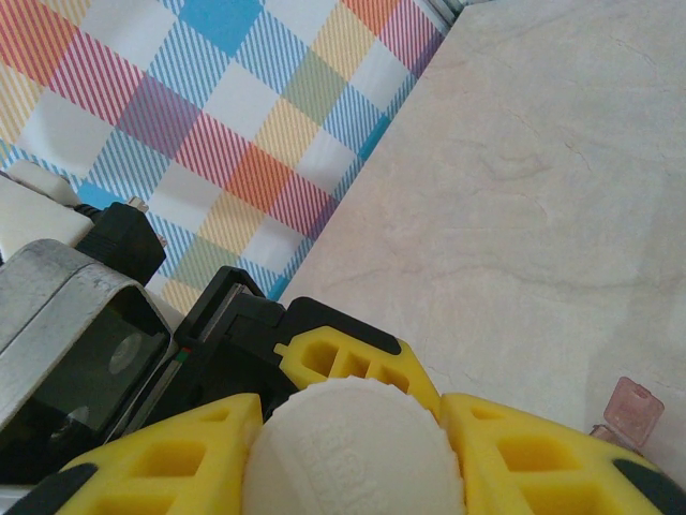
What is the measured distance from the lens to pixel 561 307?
359mm

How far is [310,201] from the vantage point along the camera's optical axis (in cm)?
75.5

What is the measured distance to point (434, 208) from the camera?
1.735 ft

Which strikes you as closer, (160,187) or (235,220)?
(160,187)

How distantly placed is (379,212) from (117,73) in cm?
40.6

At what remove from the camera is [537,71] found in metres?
0.50

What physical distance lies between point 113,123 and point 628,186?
620 mm

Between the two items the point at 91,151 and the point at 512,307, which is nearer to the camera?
the point at 512,307

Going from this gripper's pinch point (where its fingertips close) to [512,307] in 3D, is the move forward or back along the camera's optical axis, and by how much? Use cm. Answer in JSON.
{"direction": "forward", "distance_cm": 30.0}

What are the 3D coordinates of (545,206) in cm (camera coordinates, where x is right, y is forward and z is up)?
(20.3, 41.2, 5.2)

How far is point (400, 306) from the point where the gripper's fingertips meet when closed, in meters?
0.42

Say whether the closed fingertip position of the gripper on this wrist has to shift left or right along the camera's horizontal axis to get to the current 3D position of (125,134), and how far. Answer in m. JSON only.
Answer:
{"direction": "left", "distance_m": 0.303}

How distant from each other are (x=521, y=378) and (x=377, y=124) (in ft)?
1.76

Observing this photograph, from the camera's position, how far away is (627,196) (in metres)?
0.36

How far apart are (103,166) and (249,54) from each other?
26.8 cm

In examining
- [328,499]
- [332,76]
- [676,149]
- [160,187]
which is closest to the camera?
[328,499]

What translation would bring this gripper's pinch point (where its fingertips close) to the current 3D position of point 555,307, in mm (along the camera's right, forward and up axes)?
(187, 270, -7)

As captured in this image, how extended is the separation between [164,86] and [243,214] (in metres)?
0.22

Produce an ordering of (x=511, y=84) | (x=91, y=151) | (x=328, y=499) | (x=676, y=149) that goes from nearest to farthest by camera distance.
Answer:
(x=328, y=499) → (x=676, y=149) → (x=511, y=84) → (x=91, y=151)

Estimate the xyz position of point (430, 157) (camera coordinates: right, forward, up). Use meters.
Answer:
(0.127, 0.580, 0.140)

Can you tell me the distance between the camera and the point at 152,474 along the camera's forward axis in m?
0.07

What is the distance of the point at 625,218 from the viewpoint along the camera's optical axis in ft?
1.15

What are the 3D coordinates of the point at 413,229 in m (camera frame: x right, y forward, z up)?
(0.097, 0.544, 0.039)

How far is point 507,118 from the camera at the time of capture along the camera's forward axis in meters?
0.50

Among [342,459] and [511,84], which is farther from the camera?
[511,84]

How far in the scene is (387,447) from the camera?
0.08m
